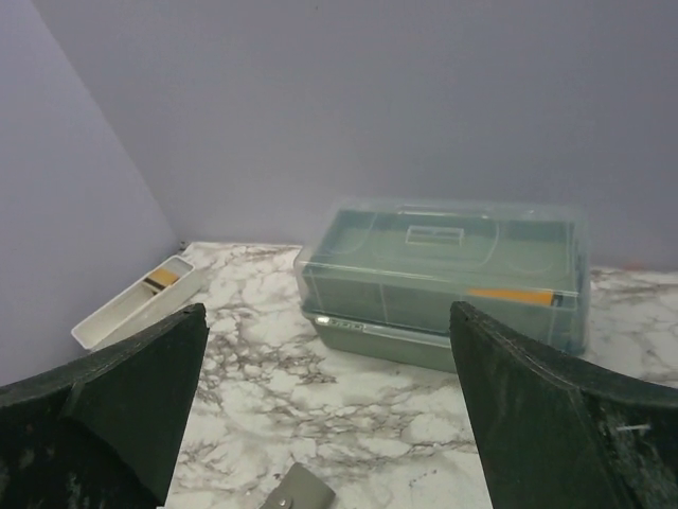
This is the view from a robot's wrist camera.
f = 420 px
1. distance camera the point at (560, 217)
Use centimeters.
58.9 centimeters
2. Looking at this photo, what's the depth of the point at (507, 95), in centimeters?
62.2 centimeters
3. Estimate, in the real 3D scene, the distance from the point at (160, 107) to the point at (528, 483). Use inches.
37.5 inches
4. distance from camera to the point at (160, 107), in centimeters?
86.1 centimeters
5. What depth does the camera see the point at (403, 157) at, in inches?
29.8 inches
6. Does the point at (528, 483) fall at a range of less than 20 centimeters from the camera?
Yes
